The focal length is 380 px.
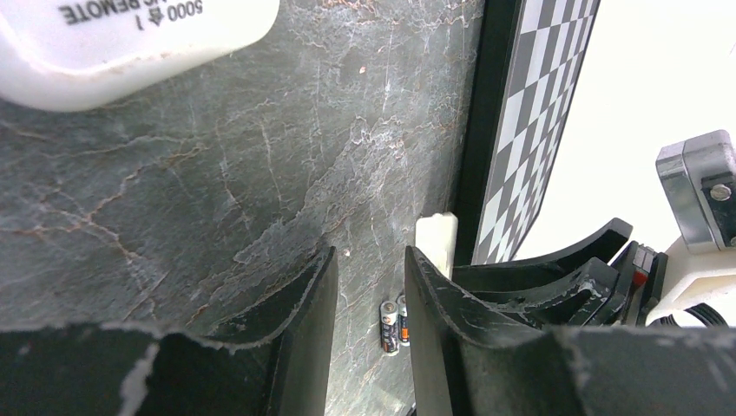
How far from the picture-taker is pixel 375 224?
178 mm

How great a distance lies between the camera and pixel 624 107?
1.616ft

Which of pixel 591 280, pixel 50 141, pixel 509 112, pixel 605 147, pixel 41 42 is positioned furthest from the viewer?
pixel 605 147

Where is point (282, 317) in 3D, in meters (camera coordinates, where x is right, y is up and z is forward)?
(-0.020, -0.024, 0.082)

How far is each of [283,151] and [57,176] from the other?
0.056 meters

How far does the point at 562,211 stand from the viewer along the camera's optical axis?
22.63 inches

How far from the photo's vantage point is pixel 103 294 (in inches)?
3.21

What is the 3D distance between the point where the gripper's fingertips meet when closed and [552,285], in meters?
0.093

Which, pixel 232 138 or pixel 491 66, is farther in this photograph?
pixel 491 66

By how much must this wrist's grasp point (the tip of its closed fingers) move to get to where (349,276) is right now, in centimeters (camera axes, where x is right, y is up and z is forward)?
(-0.9, -1.2, 2.2)

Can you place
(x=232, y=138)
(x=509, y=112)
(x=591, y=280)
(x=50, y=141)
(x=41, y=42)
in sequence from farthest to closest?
(x=509, y=112) → (x=591, y=280) → (x=232, y=138) → (x=50, y=141) → (x=41, y=42)

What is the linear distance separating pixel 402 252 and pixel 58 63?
18.2 cm

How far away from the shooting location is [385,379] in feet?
0.856

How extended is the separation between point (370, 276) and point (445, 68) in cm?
11.2

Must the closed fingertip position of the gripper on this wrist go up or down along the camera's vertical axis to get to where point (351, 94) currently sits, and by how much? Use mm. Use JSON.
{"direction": "up", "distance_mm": 59}

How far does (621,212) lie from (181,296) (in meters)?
0.592

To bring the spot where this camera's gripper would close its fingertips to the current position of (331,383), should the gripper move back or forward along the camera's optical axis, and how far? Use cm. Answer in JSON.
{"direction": "forward", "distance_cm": 4.2}

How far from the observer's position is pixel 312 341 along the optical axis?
0.295 ft

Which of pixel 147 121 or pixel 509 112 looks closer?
pixel 147 121

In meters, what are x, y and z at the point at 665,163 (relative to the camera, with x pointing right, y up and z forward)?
(0.111, 0.018, 0.142)

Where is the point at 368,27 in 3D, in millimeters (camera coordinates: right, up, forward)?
(-2, 62, 128)

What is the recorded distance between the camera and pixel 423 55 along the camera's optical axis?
16.6cm

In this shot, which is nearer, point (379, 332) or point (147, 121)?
point (147, 121)

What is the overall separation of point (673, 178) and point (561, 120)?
13.04 inches

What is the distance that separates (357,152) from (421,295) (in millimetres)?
69

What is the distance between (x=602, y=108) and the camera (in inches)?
19.89

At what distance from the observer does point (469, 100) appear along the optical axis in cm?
22.9
